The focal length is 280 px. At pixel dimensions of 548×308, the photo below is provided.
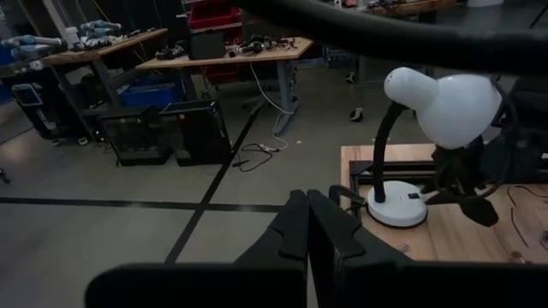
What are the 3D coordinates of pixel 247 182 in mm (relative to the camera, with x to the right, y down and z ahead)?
(-225, 210, 2233)

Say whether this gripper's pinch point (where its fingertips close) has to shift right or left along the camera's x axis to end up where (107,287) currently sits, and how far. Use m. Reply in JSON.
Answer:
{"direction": "left", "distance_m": 0.032}

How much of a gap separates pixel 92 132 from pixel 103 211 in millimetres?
1644

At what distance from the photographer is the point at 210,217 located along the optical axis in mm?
1955

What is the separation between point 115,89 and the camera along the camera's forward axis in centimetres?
294.9

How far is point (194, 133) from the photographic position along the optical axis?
2.386m

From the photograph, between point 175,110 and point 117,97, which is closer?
point 175,110

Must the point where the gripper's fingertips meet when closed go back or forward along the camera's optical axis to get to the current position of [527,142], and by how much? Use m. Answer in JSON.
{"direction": "forward", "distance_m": 0.274}

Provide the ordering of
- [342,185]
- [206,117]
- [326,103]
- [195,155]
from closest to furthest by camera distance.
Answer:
[342,185]
[206,117]
[195,155]
[326,103]

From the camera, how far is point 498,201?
59.3 centimetres

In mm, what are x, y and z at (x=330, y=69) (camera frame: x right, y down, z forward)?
(865, -1365, 4351)

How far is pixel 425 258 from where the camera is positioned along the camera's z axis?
0.508 meters

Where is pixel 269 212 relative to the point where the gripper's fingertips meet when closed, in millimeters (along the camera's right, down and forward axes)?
(-55, 367, 1800)

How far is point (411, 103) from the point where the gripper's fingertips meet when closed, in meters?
0.374

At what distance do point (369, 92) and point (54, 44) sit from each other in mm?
3728

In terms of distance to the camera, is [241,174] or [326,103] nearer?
[241,174]

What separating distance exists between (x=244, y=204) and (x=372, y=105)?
189.4cm

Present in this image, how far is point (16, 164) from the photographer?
10.442 feet

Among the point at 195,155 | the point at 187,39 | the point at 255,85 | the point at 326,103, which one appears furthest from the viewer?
the point at 255,85

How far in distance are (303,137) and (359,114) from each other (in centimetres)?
60.9

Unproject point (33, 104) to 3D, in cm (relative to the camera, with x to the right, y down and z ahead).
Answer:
(-281.1, -60.1, 318.5)

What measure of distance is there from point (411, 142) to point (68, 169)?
3.382m

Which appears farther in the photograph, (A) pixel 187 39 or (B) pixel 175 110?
(A) pixel 187 39

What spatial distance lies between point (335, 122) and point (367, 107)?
1.571ft

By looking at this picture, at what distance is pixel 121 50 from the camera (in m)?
3.109

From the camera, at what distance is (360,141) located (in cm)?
250.6

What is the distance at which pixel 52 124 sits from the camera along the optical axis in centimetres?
349.1
